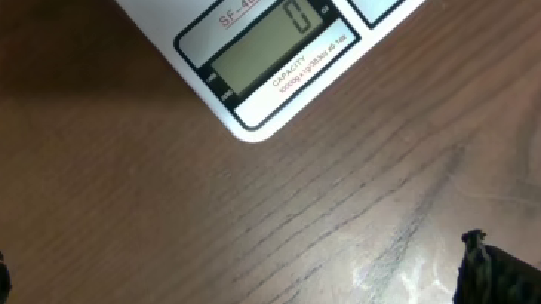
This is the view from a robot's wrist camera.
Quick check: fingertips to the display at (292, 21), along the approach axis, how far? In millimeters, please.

140 mm

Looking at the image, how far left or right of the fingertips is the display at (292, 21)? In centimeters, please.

Right 2.6 cm

